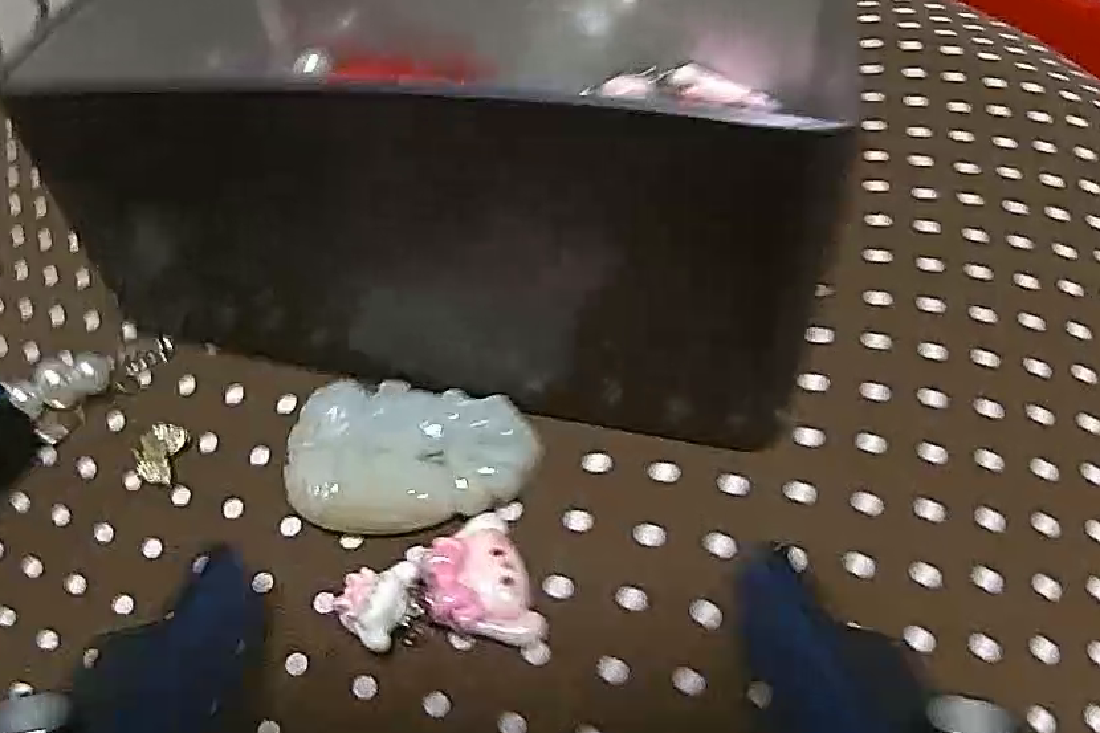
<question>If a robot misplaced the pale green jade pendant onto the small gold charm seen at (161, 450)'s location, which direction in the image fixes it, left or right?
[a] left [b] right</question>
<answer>b</answer>
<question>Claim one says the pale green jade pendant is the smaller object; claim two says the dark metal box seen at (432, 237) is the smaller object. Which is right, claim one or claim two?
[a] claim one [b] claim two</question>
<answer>a</answer>
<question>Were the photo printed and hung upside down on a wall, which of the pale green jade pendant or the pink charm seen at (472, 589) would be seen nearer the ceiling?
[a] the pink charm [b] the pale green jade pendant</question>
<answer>a</answer>
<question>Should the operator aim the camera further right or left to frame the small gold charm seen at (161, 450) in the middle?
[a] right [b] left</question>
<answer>b</answer>
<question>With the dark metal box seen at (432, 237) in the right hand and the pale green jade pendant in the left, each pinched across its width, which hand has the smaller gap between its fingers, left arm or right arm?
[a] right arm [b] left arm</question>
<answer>b</answer>
